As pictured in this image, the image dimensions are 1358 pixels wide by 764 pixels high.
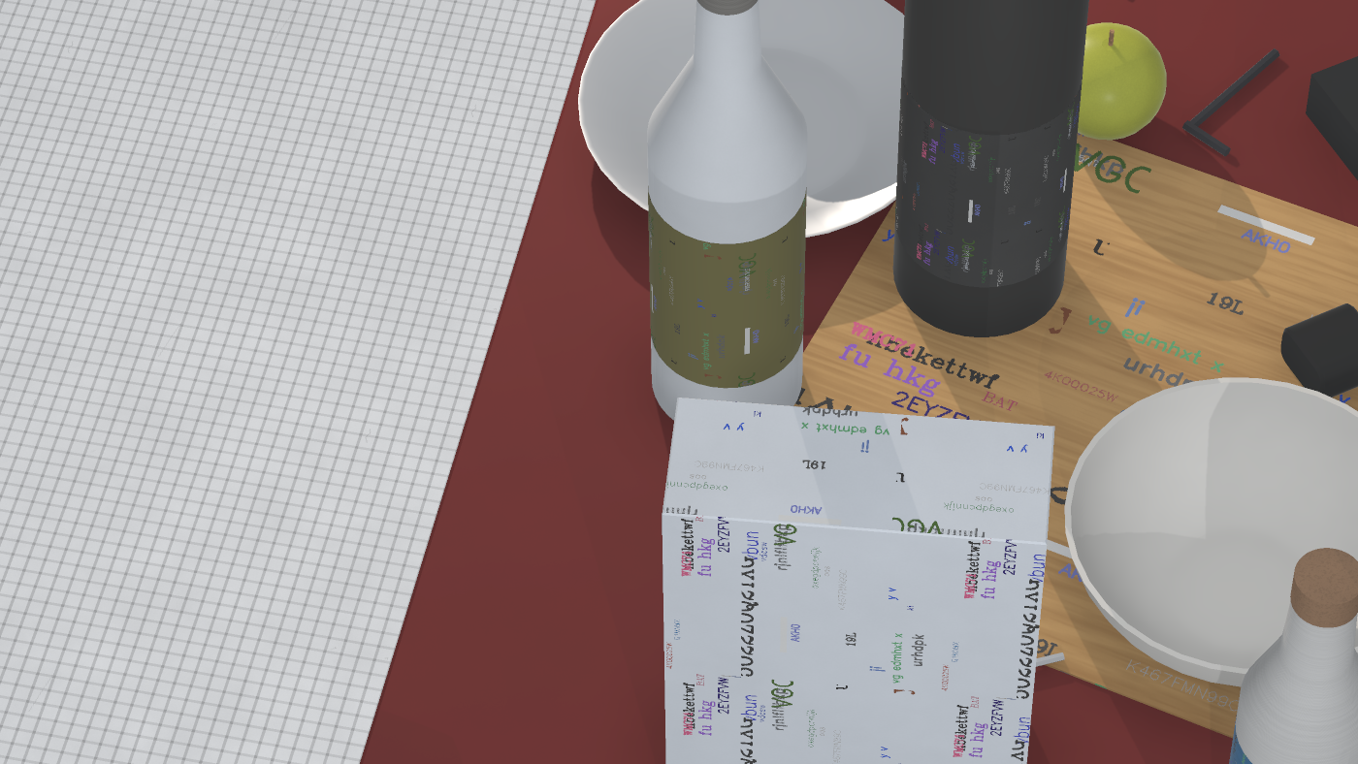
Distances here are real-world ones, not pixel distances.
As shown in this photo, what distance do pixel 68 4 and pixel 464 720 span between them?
5.223 ft

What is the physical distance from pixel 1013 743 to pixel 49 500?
1.408 m

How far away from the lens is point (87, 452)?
3425mm

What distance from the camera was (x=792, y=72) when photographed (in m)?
2.482

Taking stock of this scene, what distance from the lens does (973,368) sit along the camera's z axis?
235.9cm

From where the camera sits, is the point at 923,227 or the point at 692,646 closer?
the point at 692,646

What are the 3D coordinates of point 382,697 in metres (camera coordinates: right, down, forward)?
(-0.142, 0.151, 2.238)

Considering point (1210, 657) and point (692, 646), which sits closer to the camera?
point (692, 646)

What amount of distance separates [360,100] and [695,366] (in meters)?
1.385

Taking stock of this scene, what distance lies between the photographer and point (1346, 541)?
2.274 m

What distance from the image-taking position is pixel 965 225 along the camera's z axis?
7.562 ft

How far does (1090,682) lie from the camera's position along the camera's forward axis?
2240 millimetres

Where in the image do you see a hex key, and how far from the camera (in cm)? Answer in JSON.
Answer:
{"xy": [1221, 101], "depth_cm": 246.6}

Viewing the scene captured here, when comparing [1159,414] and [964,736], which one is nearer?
[964,736]

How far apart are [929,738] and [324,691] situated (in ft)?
3.981

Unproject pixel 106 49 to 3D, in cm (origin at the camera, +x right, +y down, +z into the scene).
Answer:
(-45.0, -26.1, 367.4)

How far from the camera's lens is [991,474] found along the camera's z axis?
2034 mm

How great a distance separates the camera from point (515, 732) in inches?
87.59
